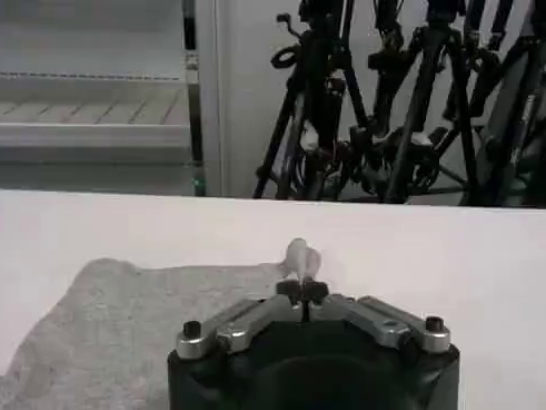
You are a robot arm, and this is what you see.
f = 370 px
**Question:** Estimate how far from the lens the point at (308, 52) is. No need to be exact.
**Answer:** 75 centimetres.

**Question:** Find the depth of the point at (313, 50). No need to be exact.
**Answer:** 74 centimetres.

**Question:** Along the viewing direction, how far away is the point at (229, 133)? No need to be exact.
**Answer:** 115 centimetres.

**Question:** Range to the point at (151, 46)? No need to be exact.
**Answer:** 95 centimetres.

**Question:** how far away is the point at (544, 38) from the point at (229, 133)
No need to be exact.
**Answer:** 84 centimetres.

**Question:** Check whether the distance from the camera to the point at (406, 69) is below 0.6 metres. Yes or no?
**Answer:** No.

